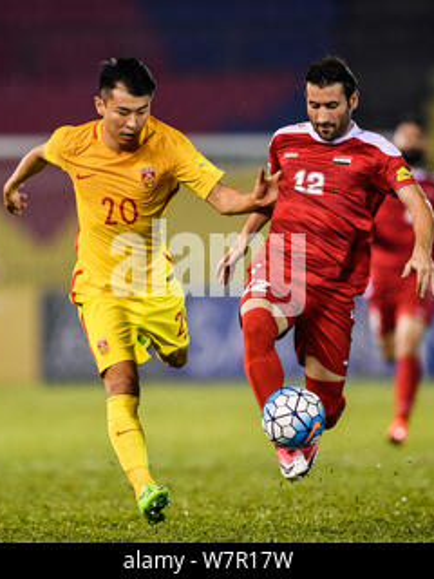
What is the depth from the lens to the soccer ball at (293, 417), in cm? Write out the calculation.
Opposite edges: (261, 417), (325, 417)
Real size across the line of sight ≈ 29.6 cm
Size in pixels = 325 - 261 = 64 px
Focal length ≈ 2480 px
Distance from the camera = focal length × real size / size in pixels = 2480 × 29.6 / 64 = 1147.0 cm
